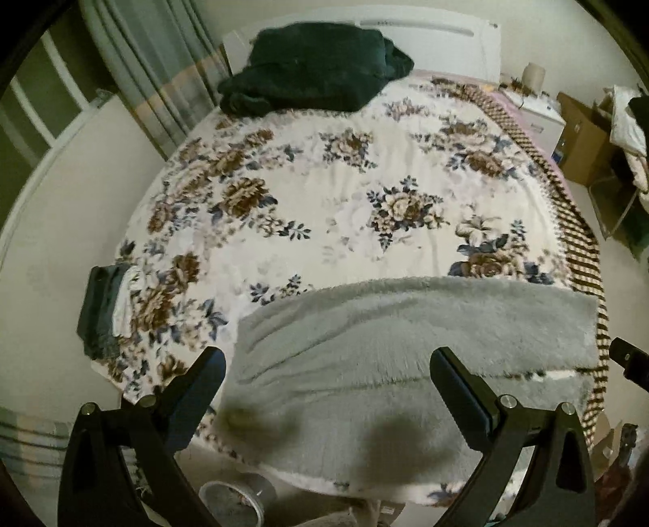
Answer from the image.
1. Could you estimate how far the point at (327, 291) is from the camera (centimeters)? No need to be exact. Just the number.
49
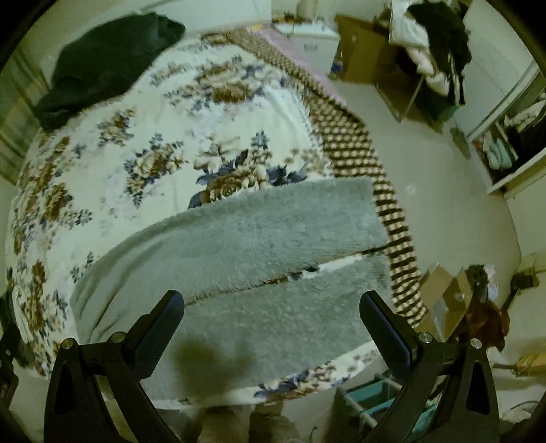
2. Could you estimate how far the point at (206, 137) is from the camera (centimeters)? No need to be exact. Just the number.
47
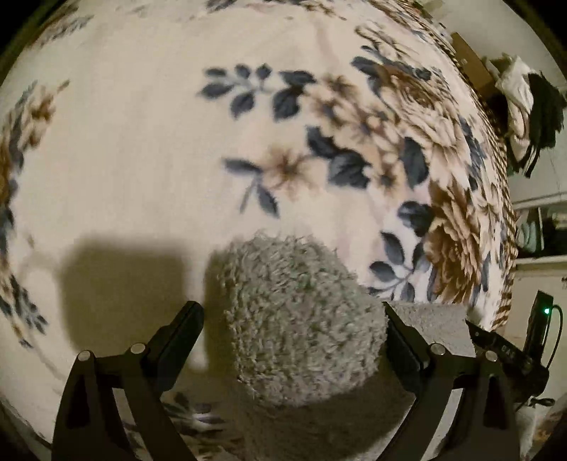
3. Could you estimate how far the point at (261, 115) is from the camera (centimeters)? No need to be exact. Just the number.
11
